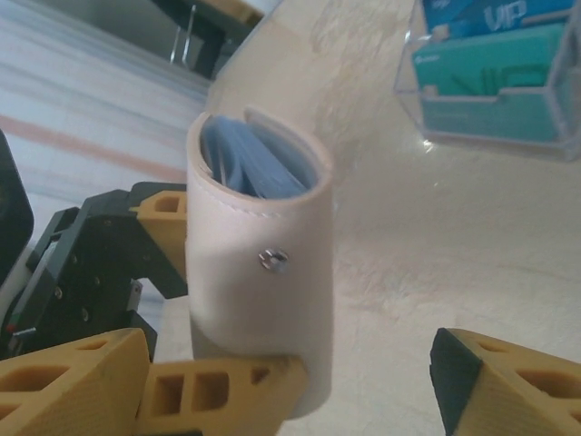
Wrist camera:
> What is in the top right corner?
A clear plastic box with packets inside
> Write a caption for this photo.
A robot gripper holds up a pale, rounded pouch above a light-coloured surface.
> Find the distance between the tan holder at [259, 273] and the camera. Reply in plain English.
Estimated at 3.4 in.
> Compute the norm of the vector from pixel [392, 145] to pixel [193, 235]. Reply in plain English.
Roughly 9.6 in in a straight line.
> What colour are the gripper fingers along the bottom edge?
Yellow-orange and black
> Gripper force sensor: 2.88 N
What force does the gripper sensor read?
The gripper force sensor reads 2.88 N.
